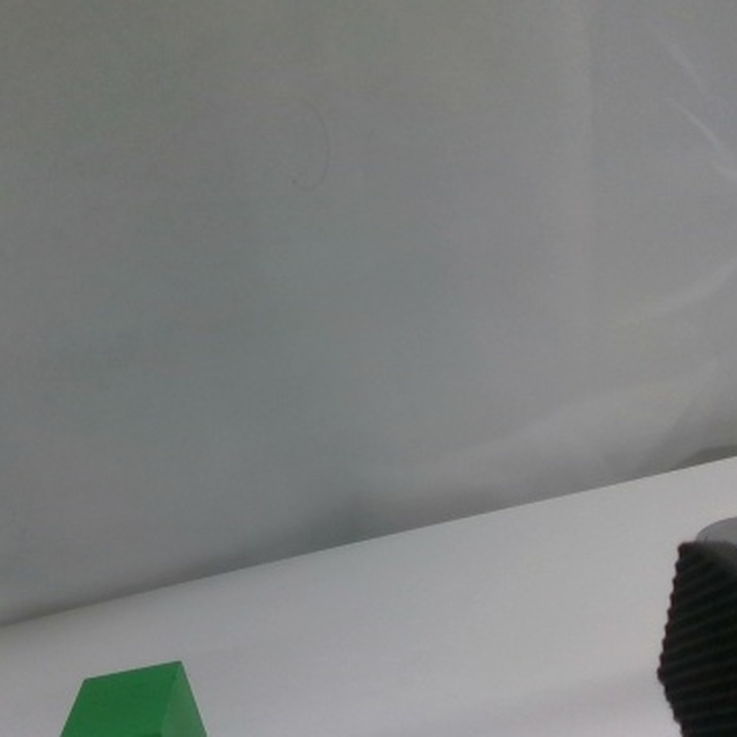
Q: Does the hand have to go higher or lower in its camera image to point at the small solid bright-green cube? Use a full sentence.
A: Judging by the wrist camera, the tool tip reaches alignment with the small solid bright-green cube by moving down.
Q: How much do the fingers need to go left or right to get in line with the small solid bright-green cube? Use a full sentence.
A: Measured sideways from the fingers, the position of the small solid bright-green cube is 59mm left.
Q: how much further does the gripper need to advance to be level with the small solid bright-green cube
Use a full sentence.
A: The remaining forward travel before the fingers are even with the small solid bright-green cube is 237mm.
